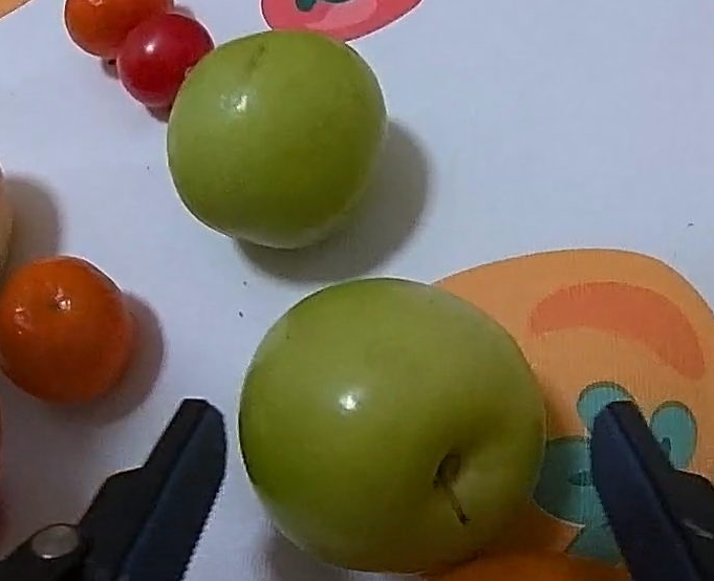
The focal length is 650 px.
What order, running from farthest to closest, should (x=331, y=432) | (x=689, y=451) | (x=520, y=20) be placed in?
(x=520, y=20)
(x=689, y=451)
(x=331, y=432)

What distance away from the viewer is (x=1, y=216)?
17.0 centimetres

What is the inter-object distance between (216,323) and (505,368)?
3.38 inches

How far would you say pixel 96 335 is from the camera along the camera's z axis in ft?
0.47

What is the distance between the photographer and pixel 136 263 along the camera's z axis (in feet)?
0.58

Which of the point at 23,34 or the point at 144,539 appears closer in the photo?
the point at 144,539

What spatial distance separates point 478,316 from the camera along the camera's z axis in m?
0.11

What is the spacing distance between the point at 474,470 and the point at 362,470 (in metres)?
0.02

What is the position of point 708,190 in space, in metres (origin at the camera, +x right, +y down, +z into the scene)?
(0.091, -0.025, 0.148)

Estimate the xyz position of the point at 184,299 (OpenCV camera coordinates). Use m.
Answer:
(-0.046, 0.003, 0.168)

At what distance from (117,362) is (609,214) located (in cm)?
12.7

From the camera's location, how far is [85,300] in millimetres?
144

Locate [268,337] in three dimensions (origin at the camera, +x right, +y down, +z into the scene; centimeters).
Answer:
(-1.6, 0.9, 11.6)

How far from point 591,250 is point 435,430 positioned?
78mm

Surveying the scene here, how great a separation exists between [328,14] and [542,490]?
0.16 meters

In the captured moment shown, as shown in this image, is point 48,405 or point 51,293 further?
point 48,405

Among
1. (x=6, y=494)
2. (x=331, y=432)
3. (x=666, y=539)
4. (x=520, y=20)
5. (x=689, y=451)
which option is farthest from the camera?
(x=520, y=20)

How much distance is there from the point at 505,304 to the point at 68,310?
0.10 m

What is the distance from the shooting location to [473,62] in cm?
18.1

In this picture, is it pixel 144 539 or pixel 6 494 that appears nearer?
pixel 144 539

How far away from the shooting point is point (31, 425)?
6.41 inches

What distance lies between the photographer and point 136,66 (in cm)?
18.3

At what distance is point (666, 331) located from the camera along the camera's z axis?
0.449 ft
